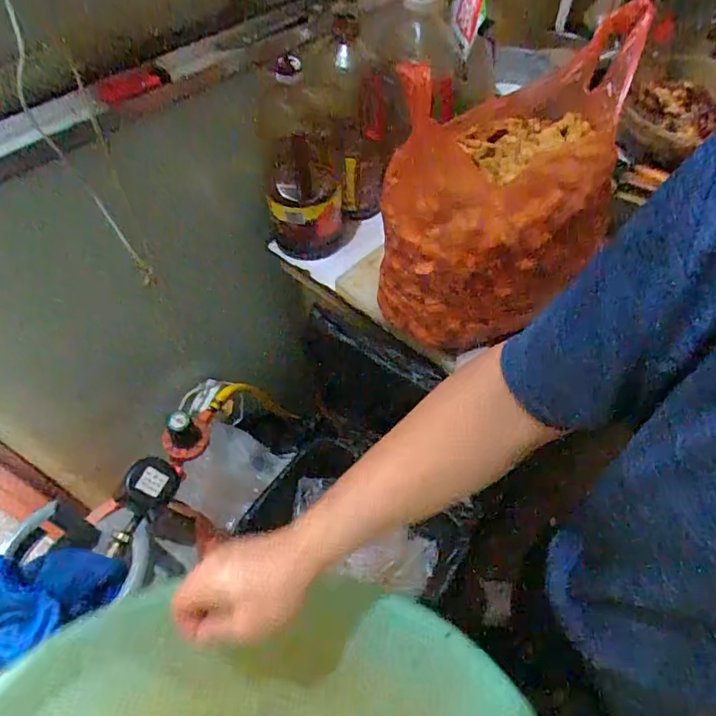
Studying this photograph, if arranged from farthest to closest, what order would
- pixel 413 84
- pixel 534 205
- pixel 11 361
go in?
pixel 11 361 → pixel 534 205 → pixel 413 84

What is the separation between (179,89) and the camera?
63.5 centimetres

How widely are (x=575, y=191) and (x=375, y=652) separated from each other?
0.54 metres

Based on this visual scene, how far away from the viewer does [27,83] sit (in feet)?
1.77

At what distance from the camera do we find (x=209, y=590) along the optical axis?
1.303ft

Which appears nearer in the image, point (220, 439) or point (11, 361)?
point (11, 361)

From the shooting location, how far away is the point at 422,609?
0.48 meters

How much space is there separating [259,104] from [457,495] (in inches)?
21.14

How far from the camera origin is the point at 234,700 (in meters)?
0.49

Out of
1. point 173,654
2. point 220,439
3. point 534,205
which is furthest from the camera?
point 220,439

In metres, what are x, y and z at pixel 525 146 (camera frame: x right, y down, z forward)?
(0.204, -0.257, 0.637)

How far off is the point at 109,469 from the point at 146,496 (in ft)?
0.97

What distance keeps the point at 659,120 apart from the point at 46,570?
104.9 centimetres

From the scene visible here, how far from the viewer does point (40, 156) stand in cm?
60.1

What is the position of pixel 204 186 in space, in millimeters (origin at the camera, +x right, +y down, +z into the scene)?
(-208, -233, 727)

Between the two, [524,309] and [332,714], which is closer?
[332,714]

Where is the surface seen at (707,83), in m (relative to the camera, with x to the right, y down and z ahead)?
(0.553, -0.434, 0.821)

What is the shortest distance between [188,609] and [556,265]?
51.1 cm

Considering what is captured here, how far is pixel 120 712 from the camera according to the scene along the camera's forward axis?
445 millimetres

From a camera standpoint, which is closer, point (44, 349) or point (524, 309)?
point (524, 309)

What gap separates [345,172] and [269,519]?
0.60m

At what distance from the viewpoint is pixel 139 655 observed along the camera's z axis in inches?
18.25

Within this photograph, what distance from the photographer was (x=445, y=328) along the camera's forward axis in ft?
2.14
